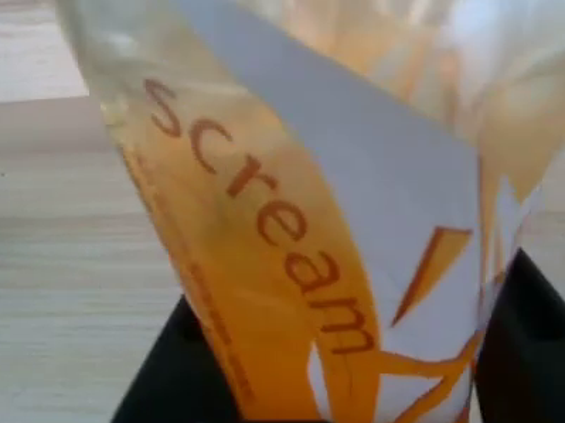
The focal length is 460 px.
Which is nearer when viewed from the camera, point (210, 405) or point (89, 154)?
point (210, 405)

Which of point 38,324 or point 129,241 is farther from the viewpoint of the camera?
point 129,241

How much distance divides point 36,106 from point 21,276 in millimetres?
305

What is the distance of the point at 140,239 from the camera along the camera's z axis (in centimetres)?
27.9

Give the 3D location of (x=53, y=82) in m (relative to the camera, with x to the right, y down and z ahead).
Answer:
(-0.240, -0.135, 0.514)

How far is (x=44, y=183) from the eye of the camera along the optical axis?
0.36 m

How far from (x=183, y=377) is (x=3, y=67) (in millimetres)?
549

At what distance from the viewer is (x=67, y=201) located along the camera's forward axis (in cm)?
33.1

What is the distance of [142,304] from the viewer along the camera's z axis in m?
0.23

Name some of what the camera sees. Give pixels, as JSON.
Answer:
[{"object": "label", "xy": [341, 208]}]

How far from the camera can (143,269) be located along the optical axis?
25.6 cm

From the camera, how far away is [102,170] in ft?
1.19

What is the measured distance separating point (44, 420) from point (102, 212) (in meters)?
0.15

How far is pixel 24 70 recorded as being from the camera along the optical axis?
20.18 inches

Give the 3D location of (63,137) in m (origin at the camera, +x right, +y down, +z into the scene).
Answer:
(-0.193, -0.064, 0.429)

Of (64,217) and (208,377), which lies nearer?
(208,377)

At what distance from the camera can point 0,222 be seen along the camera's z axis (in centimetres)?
32.0

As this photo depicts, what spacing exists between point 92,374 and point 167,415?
0.500 feet
